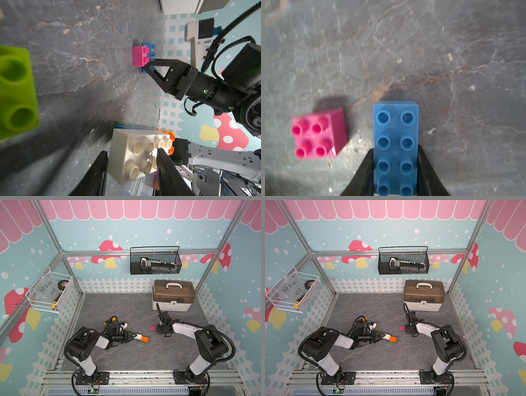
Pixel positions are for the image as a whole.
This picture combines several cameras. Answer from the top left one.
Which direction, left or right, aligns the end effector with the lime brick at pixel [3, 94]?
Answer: Should be left.
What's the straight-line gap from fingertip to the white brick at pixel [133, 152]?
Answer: About 1.1 centimeters from the white brick at pixel [133, 152].
